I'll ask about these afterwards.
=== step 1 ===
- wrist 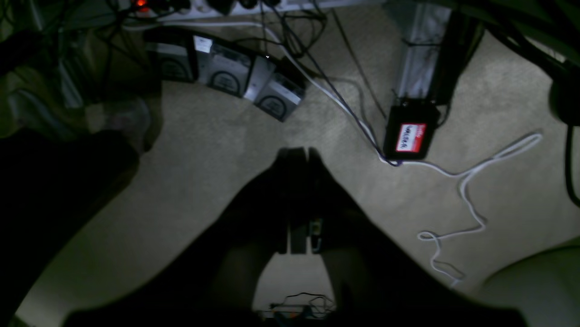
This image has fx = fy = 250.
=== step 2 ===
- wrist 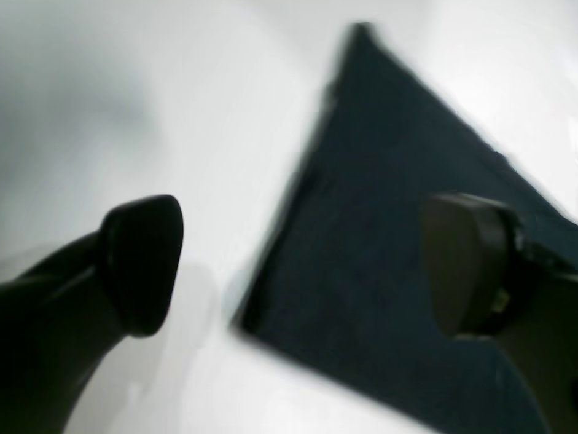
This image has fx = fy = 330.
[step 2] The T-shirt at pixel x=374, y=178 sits 265 mm from the camera.
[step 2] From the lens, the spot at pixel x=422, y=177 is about 294 mm away.
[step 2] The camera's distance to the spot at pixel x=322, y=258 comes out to 225 mm.
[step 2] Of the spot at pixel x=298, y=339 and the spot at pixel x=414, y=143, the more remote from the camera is the spot at pixel x=414, y=143.
